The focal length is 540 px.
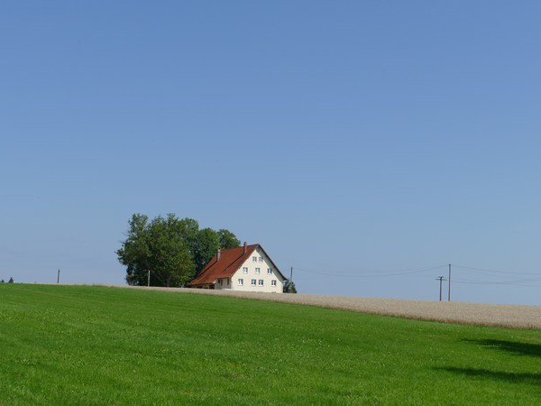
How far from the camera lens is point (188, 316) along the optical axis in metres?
34.6

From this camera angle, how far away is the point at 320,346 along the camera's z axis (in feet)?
77.2

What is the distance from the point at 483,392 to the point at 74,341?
13819 millimetres

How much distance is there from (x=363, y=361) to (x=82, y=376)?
1004 centimetres

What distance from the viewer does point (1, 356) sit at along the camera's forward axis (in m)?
15.4

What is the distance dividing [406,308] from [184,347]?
163ft

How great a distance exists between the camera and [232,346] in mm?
21281

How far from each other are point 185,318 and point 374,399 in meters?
21.0

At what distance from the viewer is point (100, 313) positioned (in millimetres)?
31787

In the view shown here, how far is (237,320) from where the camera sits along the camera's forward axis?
3307 centimetres

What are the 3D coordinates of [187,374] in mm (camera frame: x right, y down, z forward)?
(-2348, 4844, 15351)

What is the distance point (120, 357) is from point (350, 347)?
407 inches

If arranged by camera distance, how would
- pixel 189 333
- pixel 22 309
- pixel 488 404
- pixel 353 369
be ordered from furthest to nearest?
pixel 22 309 → pixel 189 333 → pixel 353 369 → pixel 488 404

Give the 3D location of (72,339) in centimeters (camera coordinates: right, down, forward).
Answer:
(-728, 503, 2014)

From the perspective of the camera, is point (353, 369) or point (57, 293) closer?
point (353, 369)

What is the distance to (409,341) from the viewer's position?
2717 cm

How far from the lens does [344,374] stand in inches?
663

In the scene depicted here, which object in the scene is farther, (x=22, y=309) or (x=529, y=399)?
(x=22, y=309)

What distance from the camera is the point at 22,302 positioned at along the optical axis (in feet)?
124

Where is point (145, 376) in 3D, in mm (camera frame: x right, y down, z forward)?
(-3363, 4682, 14706)

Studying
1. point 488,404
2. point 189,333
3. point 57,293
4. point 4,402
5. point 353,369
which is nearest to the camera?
point 4,402

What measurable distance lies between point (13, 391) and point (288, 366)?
334 inches

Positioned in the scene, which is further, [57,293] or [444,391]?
[57,293]
